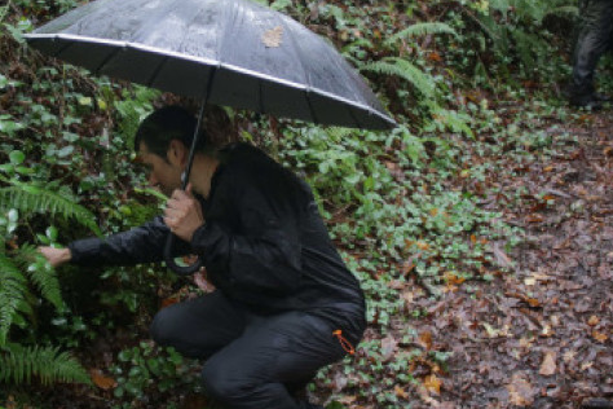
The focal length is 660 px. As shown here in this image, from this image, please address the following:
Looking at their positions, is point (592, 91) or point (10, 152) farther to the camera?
point (592, 91)

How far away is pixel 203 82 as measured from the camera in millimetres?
3319

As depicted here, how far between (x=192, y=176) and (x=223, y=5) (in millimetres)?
965

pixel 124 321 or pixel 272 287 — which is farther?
pixel 124 321

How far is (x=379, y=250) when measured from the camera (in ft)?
17.4

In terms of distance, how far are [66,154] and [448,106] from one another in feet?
16.3

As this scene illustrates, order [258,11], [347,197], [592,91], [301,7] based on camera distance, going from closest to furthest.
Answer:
1. [258,11]
2. [347,197]
3. [301,7]
4. [592,91]

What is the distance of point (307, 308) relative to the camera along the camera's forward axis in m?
3.41

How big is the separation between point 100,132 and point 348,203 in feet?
7.27

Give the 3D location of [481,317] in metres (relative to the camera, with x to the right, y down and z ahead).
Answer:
(1.26, 0.81, 4.72)

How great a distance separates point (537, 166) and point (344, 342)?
14.0 feet

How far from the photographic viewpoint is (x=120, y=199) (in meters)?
4.13

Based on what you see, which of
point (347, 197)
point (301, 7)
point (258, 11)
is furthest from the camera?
point (301, 7)

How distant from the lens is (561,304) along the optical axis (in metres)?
4.73

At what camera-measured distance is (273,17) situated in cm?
279

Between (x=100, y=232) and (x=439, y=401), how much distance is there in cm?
224

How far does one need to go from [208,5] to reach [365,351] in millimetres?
2539

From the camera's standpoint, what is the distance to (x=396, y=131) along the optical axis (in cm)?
661

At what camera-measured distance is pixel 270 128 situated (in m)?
5.50

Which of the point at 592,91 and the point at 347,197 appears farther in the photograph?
the point at 592,91

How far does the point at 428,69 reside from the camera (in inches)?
302

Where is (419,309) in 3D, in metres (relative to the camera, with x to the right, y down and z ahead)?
(0.82, 0.76, 4.76)

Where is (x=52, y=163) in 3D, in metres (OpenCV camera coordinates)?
(-1.45, -0.23, 3.81)
